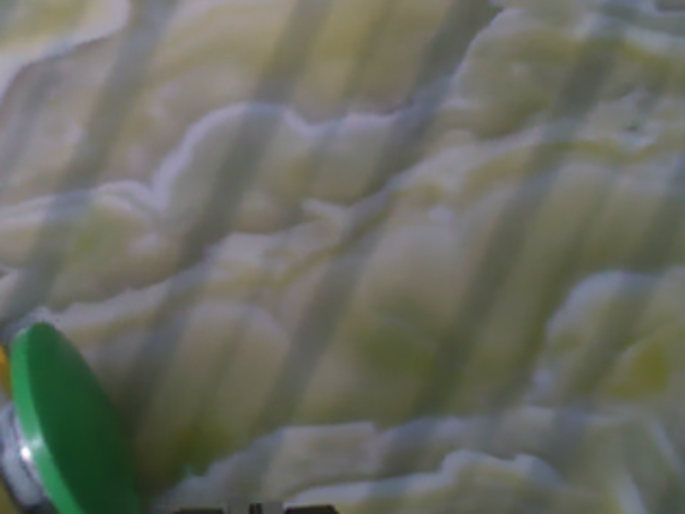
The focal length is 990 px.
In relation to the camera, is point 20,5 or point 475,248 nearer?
point 20,5

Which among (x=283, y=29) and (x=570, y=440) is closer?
(x=283, y=29)

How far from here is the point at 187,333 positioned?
28.2 centimetres

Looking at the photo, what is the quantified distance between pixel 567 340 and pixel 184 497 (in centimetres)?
12.1

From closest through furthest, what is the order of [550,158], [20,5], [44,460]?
[44,460] → [20,5] → [550,158]

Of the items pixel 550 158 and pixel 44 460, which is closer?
pixel 44 460

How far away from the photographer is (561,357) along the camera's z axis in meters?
0.295

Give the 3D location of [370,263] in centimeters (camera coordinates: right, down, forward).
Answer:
(0.8, 0.2, 28.6)

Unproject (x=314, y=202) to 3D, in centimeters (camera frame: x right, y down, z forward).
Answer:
(-0.8, -1.6, 28.2)

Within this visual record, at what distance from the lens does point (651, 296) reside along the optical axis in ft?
0.970

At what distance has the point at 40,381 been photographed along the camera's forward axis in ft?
0.736

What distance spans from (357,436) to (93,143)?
114mm

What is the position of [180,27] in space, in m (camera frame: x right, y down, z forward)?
(-0.045, -0.064, 0.273)

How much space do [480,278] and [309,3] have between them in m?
0.093

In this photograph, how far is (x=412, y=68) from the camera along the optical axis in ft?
0.924

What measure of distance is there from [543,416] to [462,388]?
2.5 centimetres

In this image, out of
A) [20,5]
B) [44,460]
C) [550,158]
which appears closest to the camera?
[44,460]

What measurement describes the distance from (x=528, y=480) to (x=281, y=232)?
0.104m

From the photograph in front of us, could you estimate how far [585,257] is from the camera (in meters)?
0.292

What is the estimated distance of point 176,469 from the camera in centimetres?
28.6

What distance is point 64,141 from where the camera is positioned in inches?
10.74

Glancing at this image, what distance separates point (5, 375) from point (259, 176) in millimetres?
88

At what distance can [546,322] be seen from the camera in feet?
0.962
